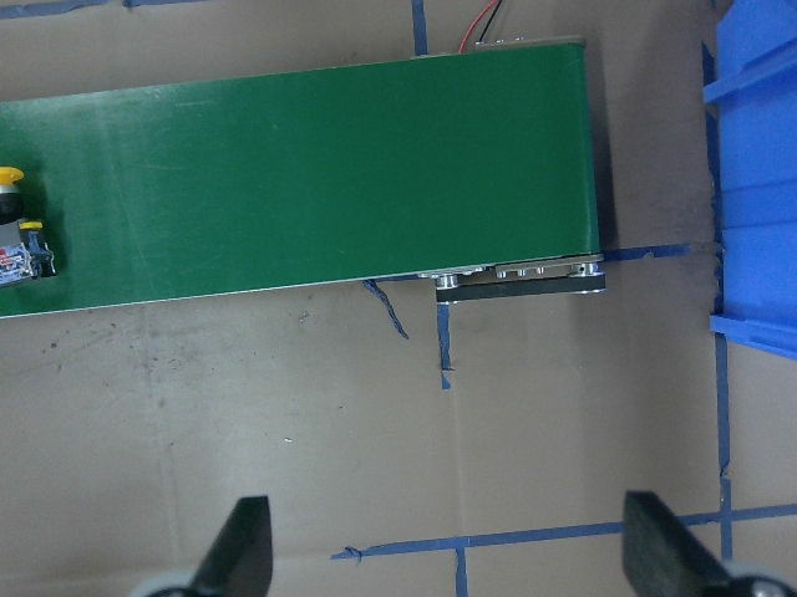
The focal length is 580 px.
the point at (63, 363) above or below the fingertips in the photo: above
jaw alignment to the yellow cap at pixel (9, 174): left by 0.286 metres, up by 0.117 metres
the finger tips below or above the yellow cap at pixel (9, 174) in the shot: below
